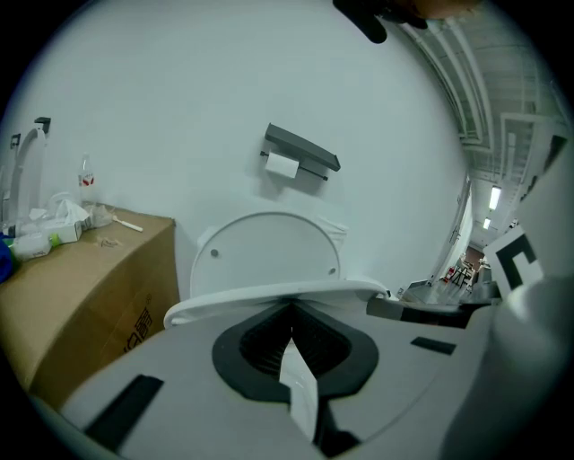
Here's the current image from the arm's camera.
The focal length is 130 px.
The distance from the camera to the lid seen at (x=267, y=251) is 0.264m.
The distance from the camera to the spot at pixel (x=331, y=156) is 0.473m.
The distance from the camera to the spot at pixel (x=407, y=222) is 0.817m.
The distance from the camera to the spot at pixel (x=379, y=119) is 0.487m.
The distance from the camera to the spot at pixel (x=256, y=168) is 0.462m.
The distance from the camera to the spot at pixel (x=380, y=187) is 0.634m.
